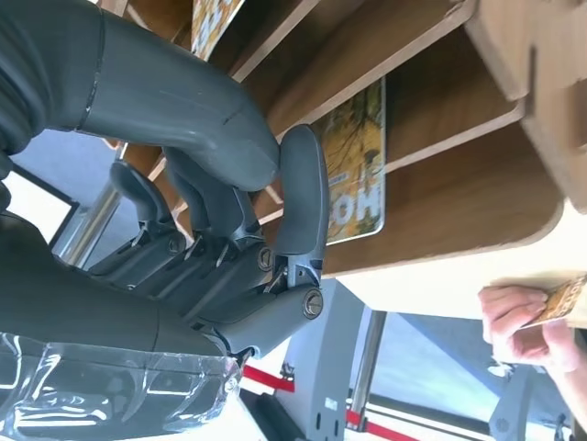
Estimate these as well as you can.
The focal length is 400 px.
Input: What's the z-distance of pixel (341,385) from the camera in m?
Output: approximately 1.4m
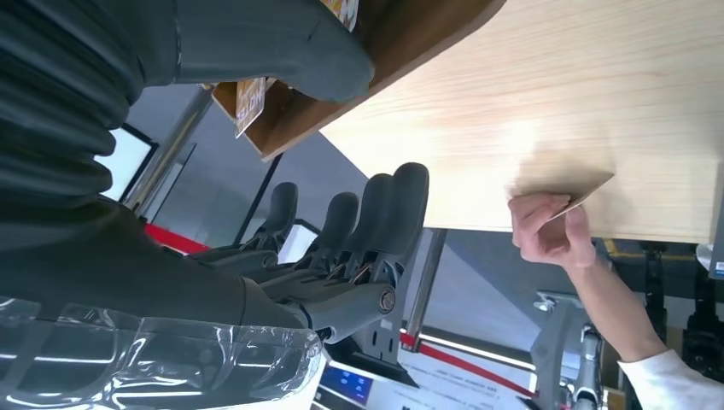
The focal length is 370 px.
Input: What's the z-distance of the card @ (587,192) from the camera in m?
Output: approximately 0.4m
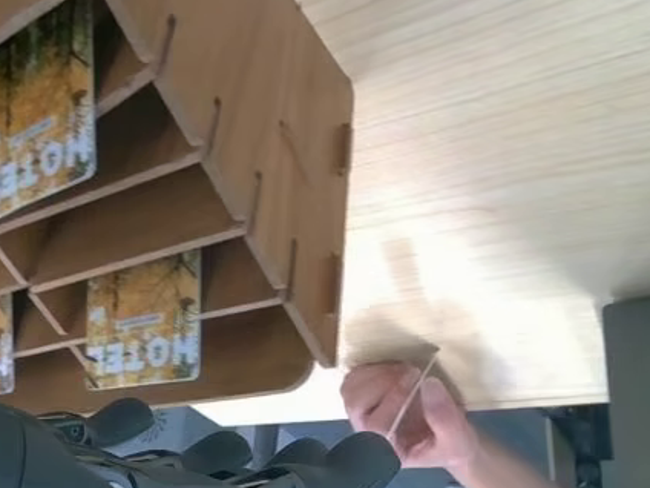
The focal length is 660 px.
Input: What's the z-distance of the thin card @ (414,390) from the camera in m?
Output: approximately 0.5m
